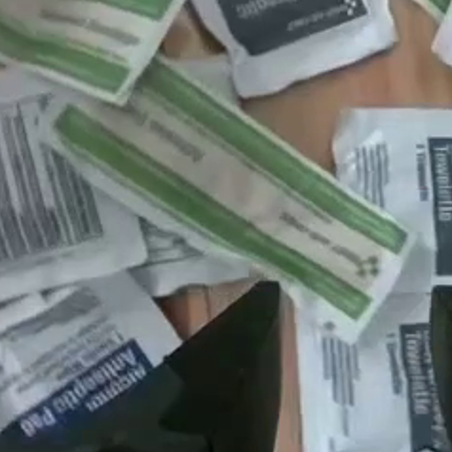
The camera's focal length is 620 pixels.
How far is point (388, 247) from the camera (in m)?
0.157
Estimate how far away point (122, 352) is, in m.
0.139
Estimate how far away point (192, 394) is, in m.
0.067
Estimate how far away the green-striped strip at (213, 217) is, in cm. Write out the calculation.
Actual span ≈ 8.6 cm
Edges: (57, 117), (362, 313)
Span in pixels = √((362 - 57)² + (313 - 117)²) = 363 px
Distance = focal length × actual span / span in pixels = 620 × 8.6 / 363 = 14.7 cm
